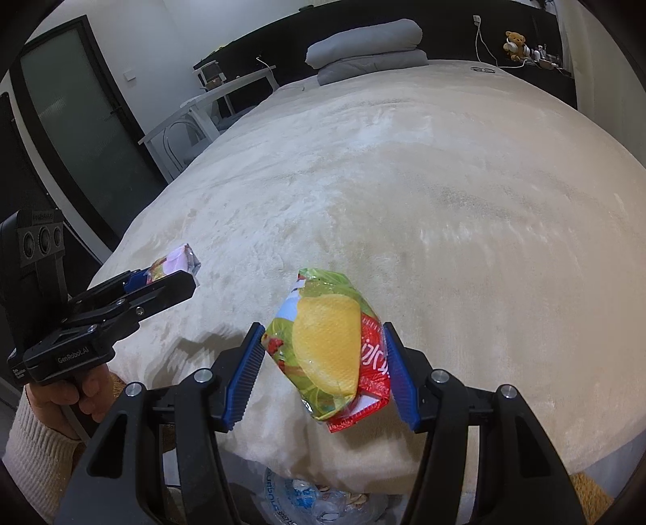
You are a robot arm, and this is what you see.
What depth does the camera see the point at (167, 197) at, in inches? 22.5 inches
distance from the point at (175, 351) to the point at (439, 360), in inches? 10.9 inches
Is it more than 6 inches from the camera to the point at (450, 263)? Yes
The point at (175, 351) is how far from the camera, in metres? 0.249 metres
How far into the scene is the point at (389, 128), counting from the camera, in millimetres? 382 millimetres
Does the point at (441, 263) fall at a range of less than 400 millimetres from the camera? Yes
